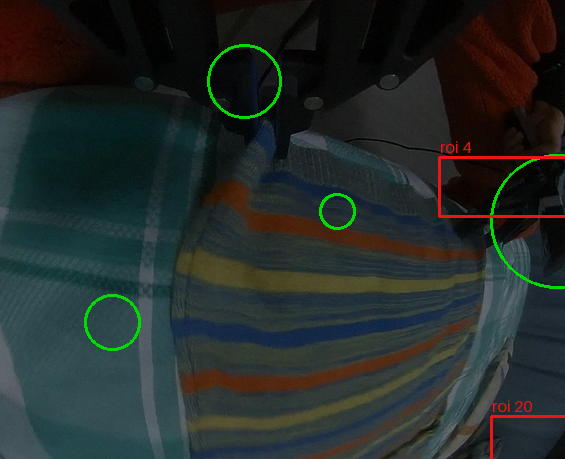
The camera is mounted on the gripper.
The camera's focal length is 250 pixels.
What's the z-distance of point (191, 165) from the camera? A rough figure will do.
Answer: 11cm
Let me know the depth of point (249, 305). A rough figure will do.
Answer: 11cm
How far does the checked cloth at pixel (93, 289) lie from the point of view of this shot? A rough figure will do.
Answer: 8cm
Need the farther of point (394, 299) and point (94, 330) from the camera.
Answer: point (394, 299)
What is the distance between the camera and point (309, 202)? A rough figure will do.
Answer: 15cm
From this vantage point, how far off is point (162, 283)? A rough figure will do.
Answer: 9cm
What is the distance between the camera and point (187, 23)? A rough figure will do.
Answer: 4cm
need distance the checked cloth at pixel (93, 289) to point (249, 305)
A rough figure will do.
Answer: 7cm
